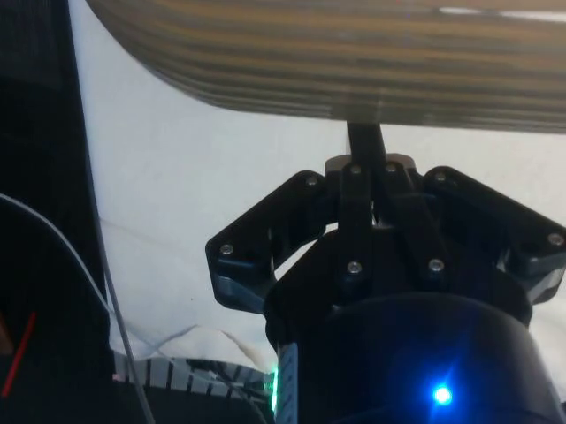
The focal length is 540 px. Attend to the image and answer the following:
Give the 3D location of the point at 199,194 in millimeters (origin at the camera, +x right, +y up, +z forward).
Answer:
(-93, 29, 586)

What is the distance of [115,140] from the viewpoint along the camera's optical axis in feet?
1.742

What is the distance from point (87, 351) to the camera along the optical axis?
1.111m

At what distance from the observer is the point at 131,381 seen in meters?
1.076

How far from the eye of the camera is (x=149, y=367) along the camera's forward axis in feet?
3.311

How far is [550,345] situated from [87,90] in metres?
0.707

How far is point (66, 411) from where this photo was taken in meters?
1.061

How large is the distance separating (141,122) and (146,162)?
5.7 cm

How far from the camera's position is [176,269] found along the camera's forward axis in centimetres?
71.5

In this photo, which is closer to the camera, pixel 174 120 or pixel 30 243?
pixel 174 120

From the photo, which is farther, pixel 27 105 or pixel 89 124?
pixel 27 105

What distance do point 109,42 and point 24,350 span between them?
864 millimetres

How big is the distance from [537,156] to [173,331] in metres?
0.593

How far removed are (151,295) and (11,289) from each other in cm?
53.2

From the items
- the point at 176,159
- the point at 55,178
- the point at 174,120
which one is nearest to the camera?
the point at 174,120

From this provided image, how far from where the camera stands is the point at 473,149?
50.1 centimetres

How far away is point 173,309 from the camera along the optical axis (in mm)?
802

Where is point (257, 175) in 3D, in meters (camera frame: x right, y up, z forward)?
(-0.028, 0.048, 0.553)

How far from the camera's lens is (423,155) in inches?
20.15

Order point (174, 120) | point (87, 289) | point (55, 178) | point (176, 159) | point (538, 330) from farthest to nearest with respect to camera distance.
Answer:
point (55, 178) → point (87, 289) → point (538, 330) → point (176, 159) → point (174, 120)

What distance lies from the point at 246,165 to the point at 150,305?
0.351 m

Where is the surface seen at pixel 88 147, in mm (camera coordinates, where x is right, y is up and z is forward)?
(-197, 75, 544)

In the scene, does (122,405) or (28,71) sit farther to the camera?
(28,71)
